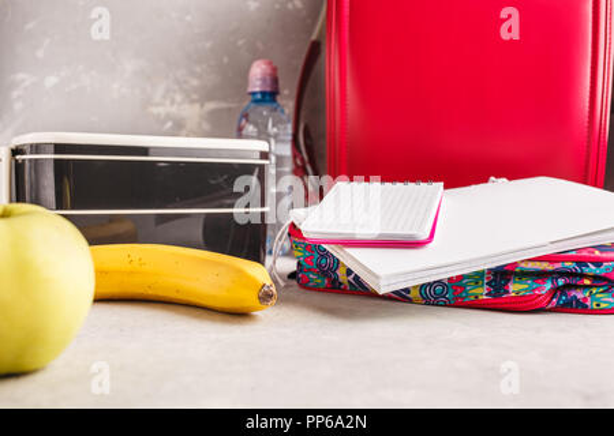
### Could you estimate how far the lunch box lid is from the camera? Measure in cm. A rough figure will do. Answer in JSON.
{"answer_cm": 55}

### Who's farther from the camera here, the spiral notebook at pixel (375, 214) or the point at (556, 12)? Answer in JSON.
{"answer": "point at (556, 12)"}

### What's the depth of the plastic water bottle in this frame? Measure in cm. A rough figure will do. Answer in JSON.
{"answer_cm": 77}

### The yellow banana or the point at (243, 128): which one is nearer the camera? Answer in JSON.
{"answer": "yellow banana"}

### Estimate the distance from the camera to the point at (19, 369). Measure in cm. A rough figure will do. Answer in JSON.
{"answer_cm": 39}

### What depth would a depth sensor at the camera report for the point at (581, 304)? Measure in cm. A rough figure will do. Answer in JSON.
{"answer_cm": 49}

### So how far is the point at (556, 12) from the point at (19, 369)? Measure in cm. A rough figure will do. Answer in JSON.
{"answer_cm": 47}

